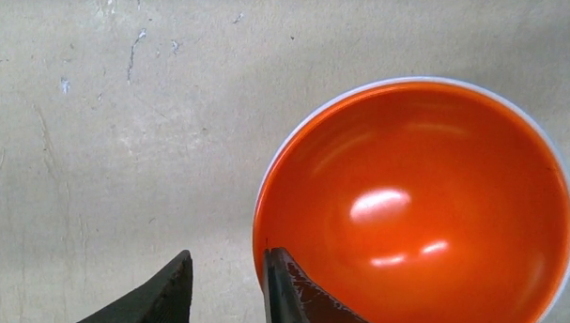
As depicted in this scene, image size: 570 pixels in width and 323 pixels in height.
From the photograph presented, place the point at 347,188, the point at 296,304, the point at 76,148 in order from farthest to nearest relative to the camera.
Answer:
the point at 76,148, the point at 347,188, the point at 296,304

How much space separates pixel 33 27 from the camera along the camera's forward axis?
224mm

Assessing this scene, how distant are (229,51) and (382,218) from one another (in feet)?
0.38

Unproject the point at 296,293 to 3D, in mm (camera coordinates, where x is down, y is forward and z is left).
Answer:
(32, 97, -3)

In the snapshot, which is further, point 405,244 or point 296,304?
point 405,244

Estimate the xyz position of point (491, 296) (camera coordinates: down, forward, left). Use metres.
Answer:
(0.053, 0.162, -0.081)

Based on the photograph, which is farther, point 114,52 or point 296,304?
point 114,52

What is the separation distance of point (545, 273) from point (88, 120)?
0.23 m

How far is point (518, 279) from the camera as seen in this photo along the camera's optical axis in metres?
0.16

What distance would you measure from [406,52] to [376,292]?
11.7 cm

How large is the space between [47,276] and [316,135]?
20.6cm

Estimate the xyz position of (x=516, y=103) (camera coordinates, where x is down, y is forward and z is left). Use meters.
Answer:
(-0.028, 0.205, -0.112)

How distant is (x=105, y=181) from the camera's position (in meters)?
0.23

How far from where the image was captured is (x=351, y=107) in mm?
147

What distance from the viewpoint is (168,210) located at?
22.9 cm

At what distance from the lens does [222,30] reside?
21.4cm

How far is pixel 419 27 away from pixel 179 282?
16.7 centimetres

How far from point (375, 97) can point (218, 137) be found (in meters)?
0.10

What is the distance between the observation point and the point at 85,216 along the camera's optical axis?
23.5cm

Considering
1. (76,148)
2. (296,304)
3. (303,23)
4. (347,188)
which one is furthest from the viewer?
(76,148)

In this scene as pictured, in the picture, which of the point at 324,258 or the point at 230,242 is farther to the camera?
the point at 230,242

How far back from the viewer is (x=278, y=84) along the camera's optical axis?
21.4 centimetres

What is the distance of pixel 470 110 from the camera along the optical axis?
0.15 meters
